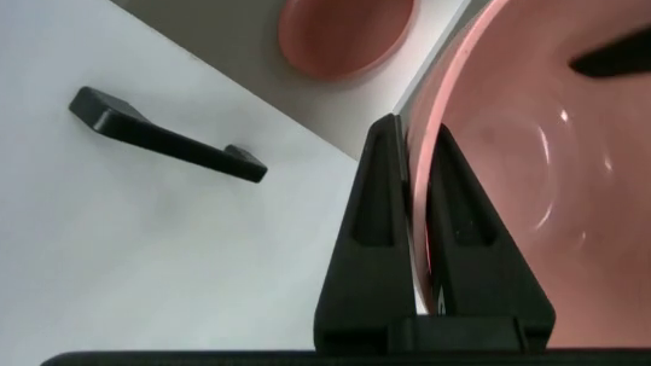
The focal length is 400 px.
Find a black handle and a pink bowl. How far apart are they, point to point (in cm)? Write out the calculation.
Black handle: at (166, 138), depth ≈ 18.2 cm
Pink bowl: at (600, 173), depth ≈ 18.5 cm
Difference across the image ≈ 20.2 cm
Depth difference = 18.5 - 18.2 = 0.3 cm
Straight-line distance = √(difference across the image² + depth difference²) = √(20.2² + 0.3²) = 20.2 cm
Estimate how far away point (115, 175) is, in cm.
19.1
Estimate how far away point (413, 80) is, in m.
0.434
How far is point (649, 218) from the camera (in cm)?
17.6
